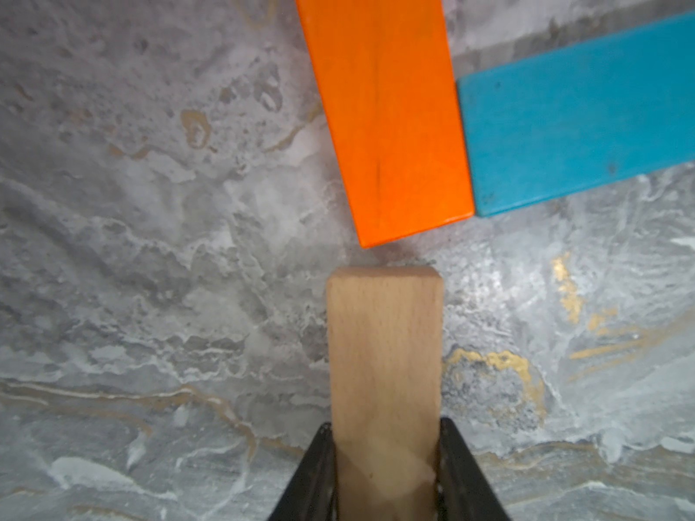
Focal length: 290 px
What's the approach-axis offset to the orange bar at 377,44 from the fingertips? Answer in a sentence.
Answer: The forward distance from the fingertips along the gripper's pointing direction to the orange bar at 377,44 is 0.008 meters.
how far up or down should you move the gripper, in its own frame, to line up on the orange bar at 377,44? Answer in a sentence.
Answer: The vertical component of the orange bar at 377,44's offset from the gripper axis, in the wrist image, is 0.099 meters up.
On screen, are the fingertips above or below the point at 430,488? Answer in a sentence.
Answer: In the image, the fingertips are above the point at 430,488.
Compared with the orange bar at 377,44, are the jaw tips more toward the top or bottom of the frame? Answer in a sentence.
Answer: The jaw tips are nearer the bottom of the frame than the orange bar at 377,44.
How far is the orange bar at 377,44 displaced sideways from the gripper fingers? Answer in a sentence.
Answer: Lining my fingers up with the orange bar at 377,44 takes a sideways move of 0.002 meters left.
